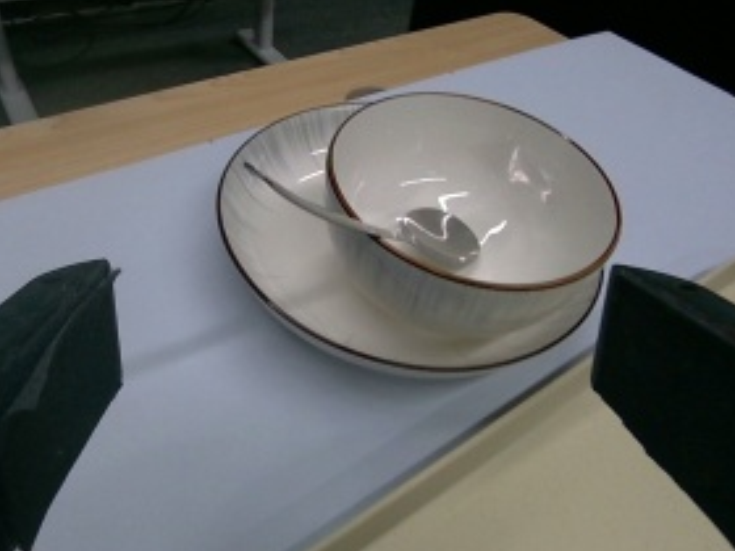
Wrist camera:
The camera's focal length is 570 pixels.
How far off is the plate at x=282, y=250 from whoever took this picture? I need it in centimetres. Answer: The plate at x=282, y=250 sits about 27.4 centimetres away.
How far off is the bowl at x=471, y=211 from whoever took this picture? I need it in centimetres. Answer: The bowl at x=471, y=211 sits about 27.1 centimetres away.
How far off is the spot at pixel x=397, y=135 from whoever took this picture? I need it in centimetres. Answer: The spot at pixel x=397, y=135 sits about 25.8 centimetres away.
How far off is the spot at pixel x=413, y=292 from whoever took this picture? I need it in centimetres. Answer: The spot at pixel x=413, y=292 sits about 20.3 centimetres away.
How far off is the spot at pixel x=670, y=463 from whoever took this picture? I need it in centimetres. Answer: The spot at pixel x=670, y=463 sits about 8.7 centimetres away.
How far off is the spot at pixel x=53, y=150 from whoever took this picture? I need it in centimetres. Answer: The spot at pixel x=53, y=150 sits about 33.6 centimetres away.
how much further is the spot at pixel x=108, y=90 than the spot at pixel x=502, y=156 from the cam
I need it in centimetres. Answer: That's about 121.5 centimetres.
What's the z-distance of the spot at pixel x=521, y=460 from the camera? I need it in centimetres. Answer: The camera is 22.7 centimetres from the spot at pixel x=521, y=460.
